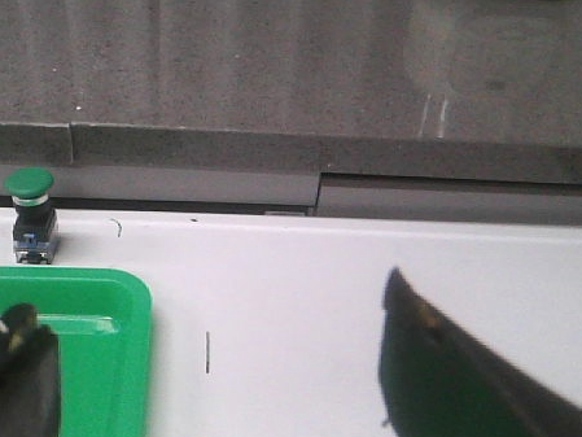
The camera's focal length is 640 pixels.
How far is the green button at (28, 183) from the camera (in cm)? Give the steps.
Real size ≈ 3.7 cm
Edges: (4, 183), (52, 183)
Size in pixels = 52 − 4 = 48 px
Depth = focal length × real size ÷ size in pixels = 640 × 3.7 ÷ 48 = 49.3 cm
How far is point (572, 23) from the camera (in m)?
0.821
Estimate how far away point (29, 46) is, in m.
0.677
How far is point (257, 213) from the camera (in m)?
0.614
